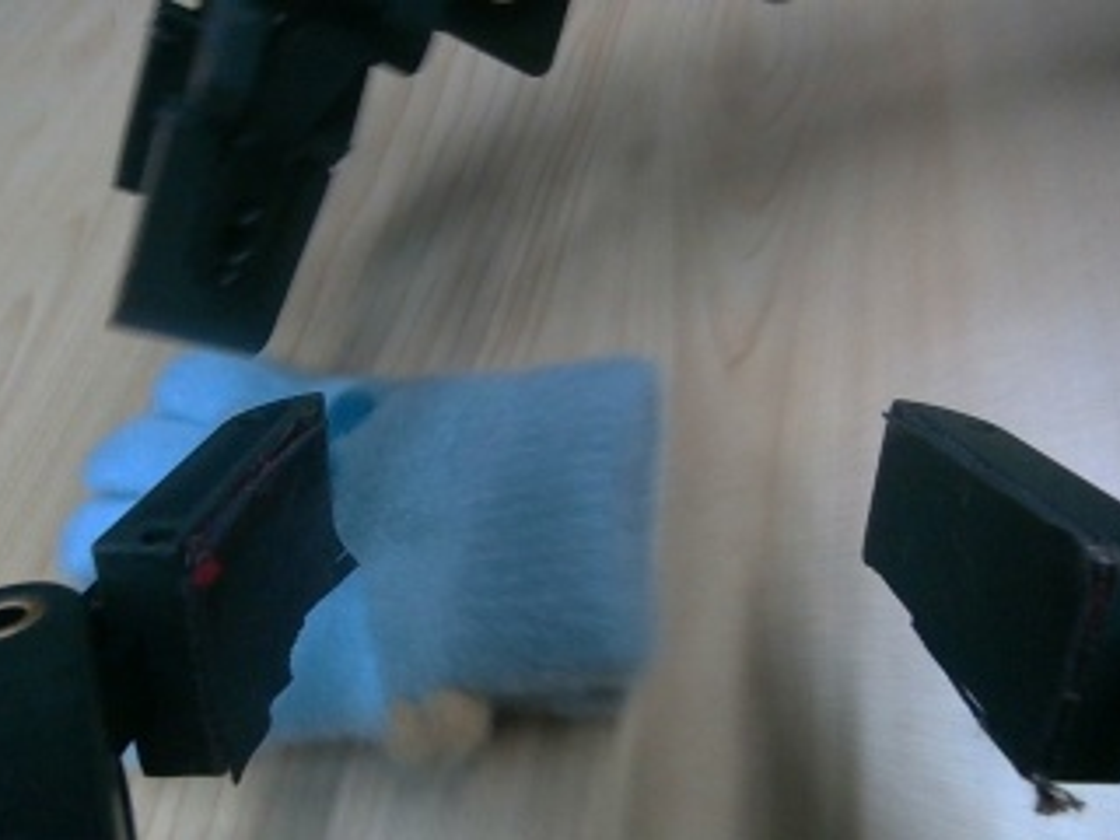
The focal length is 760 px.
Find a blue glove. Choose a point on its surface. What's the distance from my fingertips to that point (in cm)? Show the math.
Where the fingertips would meet: pixel (596, 471), depth: about 11.4 cm
Blue glove: pixel (491, 467), depth: about 14.6 cm
Forward = object depth - fingertip depth = 14.6 - 11.4 = 3.2 cm
Right of the fingertips: about -1.7 cm
Down from the fingertips: about 0.1 cm
Total distance = sqrt(forward^2 + right^2 + down^2) = sqrt(3.2^2 + (-1.7)^2 + 0.1^2) = 3.6 cm
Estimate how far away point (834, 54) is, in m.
0.206
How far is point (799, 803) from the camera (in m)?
0.117
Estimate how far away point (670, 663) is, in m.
0.133
